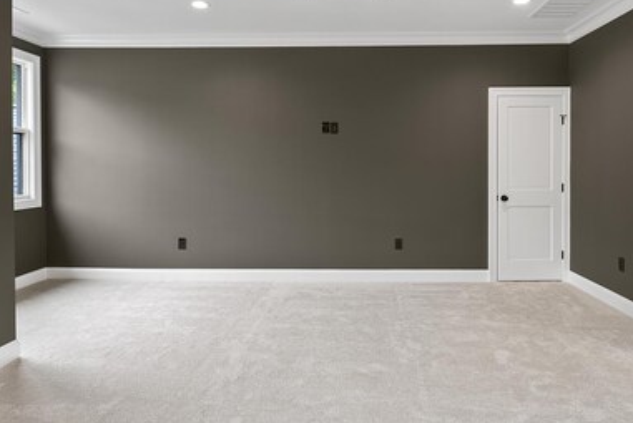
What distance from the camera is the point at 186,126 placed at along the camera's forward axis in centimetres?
535

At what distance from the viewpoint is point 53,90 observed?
5429mm

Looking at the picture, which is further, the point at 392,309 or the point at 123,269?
the point at 123,269

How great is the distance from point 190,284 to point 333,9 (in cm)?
323

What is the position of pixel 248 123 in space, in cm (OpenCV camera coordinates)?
(-75, -100, 529)

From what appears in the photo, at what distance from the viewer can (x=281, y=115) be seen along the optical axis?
5245 mm

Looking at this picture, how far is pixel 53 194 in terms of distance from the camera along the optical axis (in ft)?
18.3

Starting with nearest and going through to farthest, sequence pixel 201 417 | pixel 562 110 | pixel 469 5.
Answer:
pixel 201 417
pixel 469 5
pixel 562 110

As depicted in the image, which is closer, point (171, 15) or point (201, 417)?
point (201, 417)

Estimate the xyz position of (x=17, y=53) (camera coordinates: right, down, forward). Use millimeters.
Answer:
(-3083, -1655, 4985)

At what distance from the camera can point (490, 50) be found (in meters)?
4.99

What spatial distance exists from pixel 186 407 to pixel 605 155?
408 centimetres

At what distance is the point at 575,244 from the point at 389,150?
2221 mm

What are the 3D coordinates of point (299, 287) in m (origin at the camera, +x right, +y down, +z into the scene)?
(-0.16, 0.78, 5.09)

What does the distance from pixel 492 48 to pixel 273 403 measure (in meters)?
4.25

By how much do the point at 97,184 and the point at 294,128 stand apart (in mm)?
2322

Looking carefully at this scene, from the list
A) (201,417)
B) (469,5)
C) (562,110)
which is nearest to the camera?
(201,417)

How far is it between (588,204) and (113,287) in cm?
497

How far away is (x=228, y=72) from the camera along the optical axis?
207 inches

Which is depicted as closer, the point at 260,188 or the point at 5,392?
the point at 5,392

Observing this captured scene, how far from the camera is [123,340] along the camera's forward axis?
365cm

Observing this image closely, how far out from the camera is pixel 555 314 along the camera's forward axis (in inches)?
160

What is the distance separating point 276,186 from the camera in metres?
5.33
